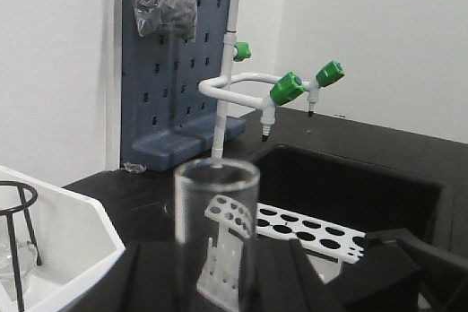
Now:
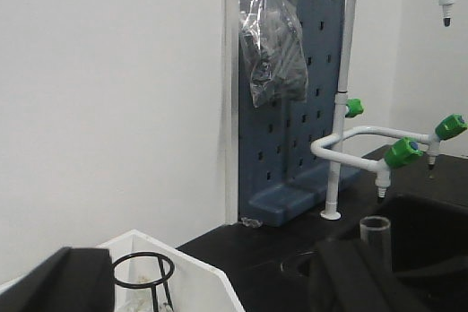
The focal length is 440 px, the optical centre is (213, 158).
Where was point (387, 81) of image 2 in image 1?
[273, 40]
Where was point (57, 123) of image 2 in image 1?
out of view
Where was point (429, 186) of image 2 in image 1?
[307, 138]
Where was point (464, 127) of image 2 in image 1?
[342, 74]
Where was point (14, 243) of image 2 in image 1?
out of view
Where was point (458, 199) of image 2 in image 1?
[332, 150]
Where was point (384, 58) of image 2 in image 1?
[270, 16]
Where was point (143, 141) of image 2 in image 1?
[3, 60]
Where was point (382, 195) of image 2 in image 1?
[266, 132]
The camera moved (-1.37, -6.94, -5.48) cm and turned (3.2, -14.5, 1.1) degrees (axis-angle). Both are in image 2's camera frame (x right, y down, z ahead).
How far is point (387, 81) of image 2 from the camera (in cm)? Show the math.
In image 1: (273, 40)
Lens distortion: small
Without the rotation = (273, 40) rotated by (-3.2, 14.5, -1.1) degrees = (389, 57)
Parallax in y = 57 - 81 = -24 px
Pixels from centre = 57 - 158 = -101 px
Depth = (focal length × move down - pixels from centre × move ahead) / parallax = (440 × (-6.94) - (-101) × (-5.48)) / (-24) = (-3053.6 - 553.48) / (-24) = -3607.08 / (-24) = 150.3 cm
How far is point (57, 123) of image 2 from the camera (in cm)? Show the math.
In image 1: out of view, so can't triangulate
Depth ≈ 63.6 cm
